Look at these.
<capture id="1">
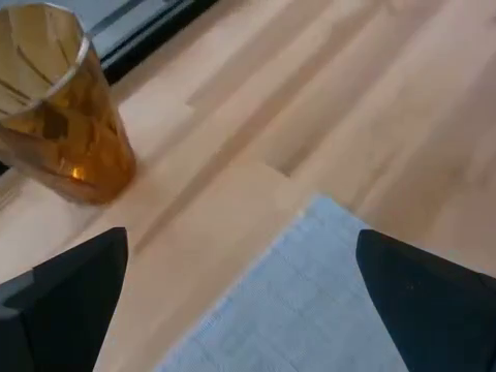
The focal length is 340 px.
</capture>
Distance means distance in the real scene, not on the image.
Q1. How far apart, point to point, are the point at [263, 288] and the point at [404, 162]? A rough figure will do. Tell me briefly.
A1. approx 14 cm

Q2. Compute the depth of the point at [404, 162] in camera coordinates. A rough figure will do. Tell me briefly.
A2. About 26 cm from the camera.

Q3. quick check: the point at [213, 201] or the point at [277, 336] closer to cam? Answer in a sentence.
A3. The point at [277, 336] is closer.

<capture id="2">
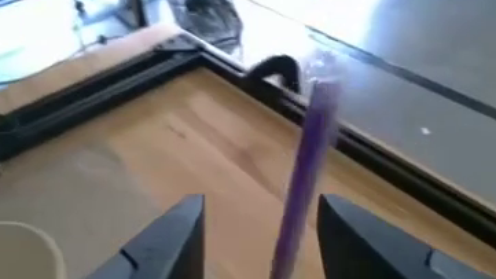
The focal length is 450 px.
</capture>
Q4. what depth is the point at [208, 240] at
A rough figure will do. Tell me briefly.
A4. 42 cm, roughly.

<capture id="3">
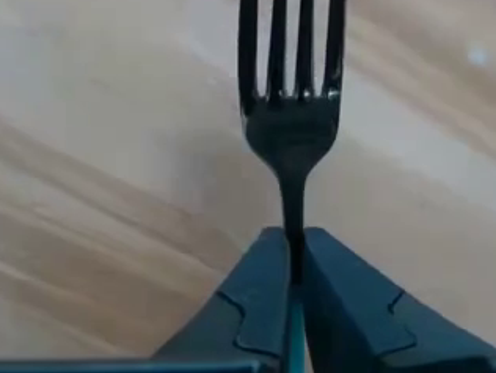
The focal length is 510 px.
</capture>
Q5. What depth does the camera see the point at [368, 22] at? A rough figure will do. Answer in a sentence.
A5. Its depth is about 13 cm.

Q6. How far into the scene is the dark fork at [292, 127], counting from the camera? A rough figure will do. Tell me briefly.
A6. 10 cm from the camera.

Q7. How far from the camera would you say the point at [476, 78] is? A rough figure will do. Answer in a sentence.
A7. It's about 13 cm away.

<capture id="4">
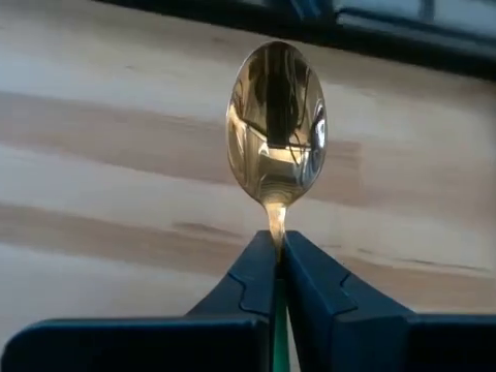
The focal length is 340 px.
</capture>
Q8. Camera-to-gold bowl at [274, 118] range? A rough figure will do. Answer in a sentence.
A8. Its depth is about 11 cm.

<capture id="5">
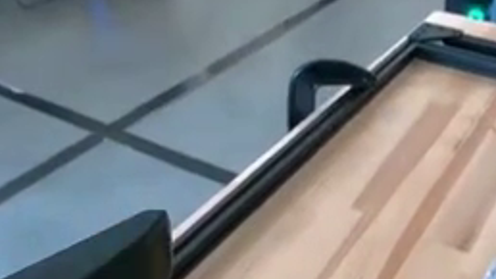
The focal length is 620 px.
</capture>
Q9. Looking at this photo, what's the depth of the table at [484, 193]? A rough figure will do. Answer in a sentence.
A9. The depth is 58 cm.

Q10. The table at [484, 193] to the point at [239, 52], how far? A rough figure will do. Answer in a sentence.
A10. That's roughly 247 cm.

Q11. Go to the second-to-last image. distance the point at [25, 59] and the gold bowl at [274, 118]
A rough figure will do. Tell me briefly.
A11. Straight line: 15 cm.

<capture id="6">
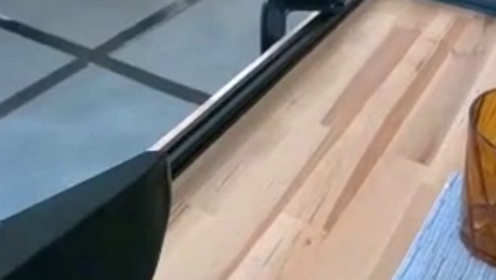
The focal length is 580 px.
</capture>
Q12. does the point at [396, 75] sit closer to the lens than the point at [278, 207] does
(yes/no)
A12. No

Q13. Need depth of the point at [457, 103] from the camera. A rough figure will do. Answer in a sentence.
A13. Its depth is about 60 cm.

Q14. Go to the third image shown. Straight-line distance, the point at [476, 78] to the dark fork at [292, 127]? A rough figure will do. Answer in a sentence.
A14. It comes to 6 cm.

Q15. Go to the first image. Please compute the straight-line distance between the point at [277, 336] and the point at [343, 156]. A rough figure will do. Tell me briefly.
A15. Straight line: 14 cm.

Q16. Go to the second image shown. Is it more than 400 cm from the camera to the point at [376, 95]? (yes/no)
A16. No

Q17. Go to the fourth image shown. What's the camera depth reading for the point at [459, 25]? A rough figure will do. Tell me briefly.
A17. About 20 cm from the camera.

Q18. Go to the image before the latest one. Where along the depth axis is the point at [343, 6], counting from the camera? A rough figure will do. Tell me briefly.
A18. Close to 344 cm.

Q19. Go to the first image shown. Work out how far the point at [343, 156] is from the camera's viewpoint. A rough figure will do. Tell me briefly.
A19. Depth: 26 cm.

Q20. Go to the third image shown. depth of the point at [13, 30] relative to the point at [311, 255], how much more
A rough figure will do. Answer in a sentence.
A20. Depth difference is 4 cm.

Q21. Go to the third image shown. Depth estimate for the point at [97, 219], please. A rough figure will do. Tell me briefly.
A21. Somewhere near 13 cm.

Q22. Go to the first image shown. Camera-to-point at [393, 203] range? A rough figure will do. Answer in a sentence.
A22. That's 24 cm.

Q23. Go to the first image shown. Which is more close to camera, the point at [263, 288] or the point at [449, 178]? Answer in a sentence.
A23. It's the point at [263, 288].

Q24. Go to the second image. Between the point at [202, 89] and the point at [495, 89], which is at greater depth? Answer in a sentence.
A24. I think the point at [495, 89].

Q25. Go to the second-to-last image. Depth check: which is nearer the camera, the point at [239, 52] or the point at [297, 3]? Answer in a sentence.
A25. The point at [239, 52] is nearer.

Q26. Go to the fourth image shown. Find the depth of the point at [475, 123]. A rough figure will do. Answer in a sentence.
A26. The camera is 20 cm from the point at [475, 123].

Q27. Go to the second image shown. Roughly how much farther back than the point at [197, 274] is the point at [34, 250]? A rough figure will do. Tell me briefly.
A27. Approximately 26 cm.

